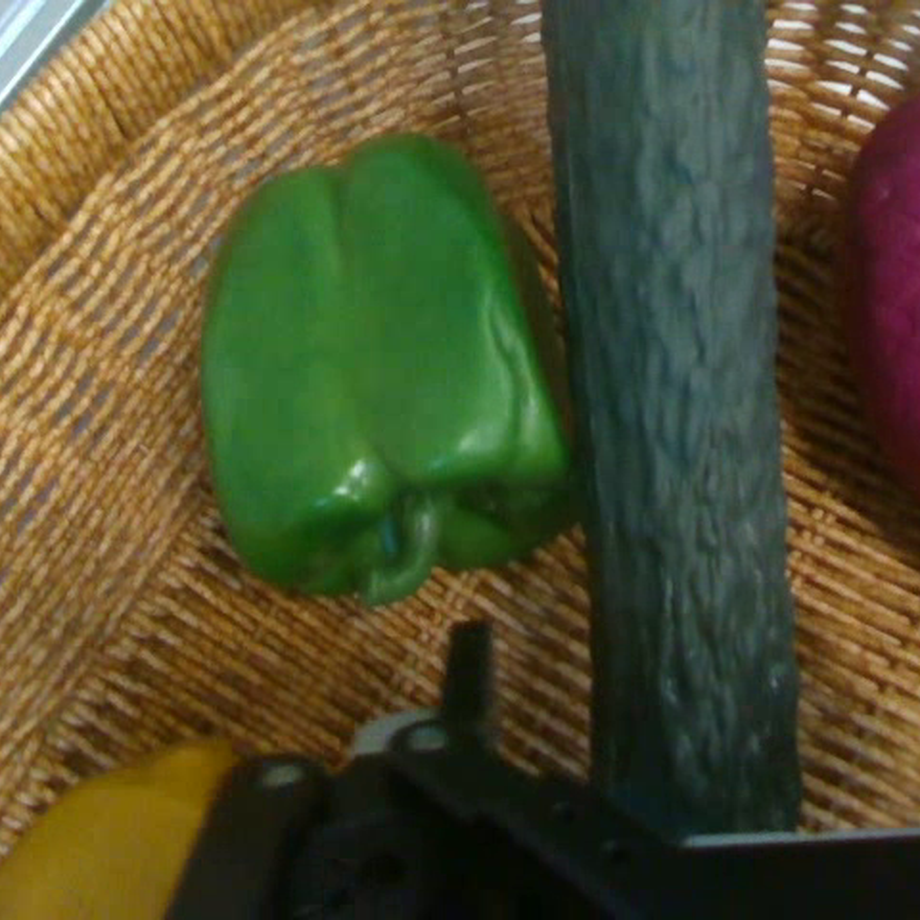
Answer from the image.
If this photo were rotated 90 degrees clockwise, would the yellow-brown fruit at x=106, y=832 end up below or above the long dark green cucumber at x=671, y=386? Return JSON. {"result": "above"}
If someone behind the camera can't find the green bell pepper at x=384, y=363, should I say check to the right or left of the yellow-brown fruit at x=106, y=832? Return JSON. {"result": "right"}
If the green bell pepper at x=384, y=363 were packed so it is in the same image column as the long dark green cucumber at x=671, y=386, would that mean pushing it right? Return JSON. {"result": "yes"}
